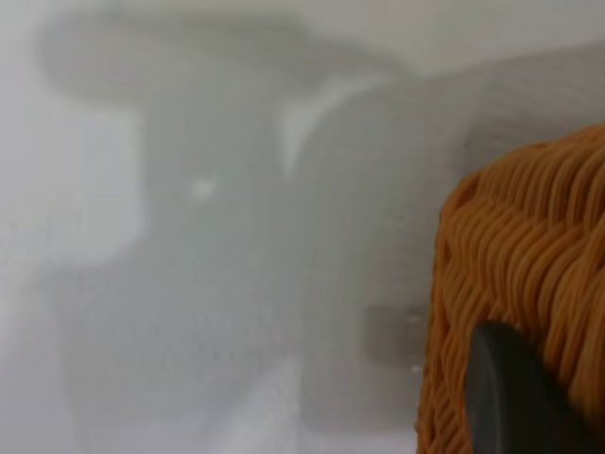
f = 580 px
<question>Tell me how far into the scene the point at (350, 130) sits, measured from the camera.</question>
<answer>~8.8 inches.</answer>
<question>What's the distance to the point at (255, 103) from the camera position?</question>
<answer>~8.4 inches.</answer>
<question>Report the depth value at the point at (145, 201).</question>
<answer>~8.2 inches.</answer>
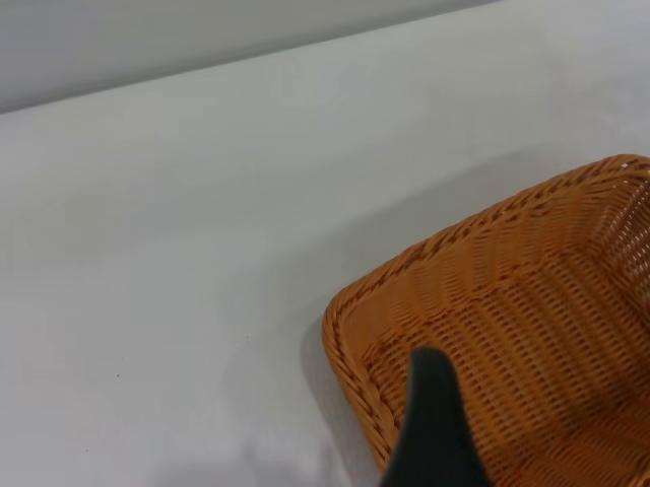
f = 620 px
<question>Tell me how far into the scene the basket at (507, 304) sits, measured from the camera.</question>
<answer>~20.2 inches.</answer>
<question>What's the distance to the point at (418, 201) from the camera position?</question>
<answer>~22.0 inches.</answer>
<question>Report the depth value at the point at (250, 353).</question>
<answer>~19.1 inches.</answer>
